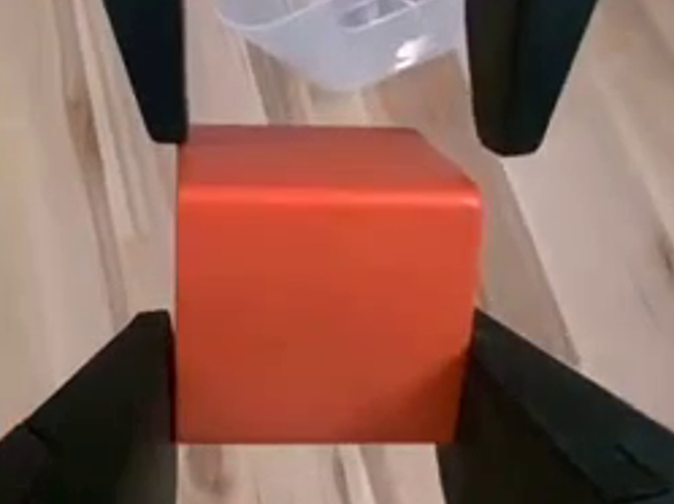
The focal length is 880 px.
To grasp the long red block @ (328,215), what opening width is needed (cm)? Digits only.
3.0
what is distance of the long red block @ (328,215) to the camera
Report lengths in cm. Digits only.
8.5
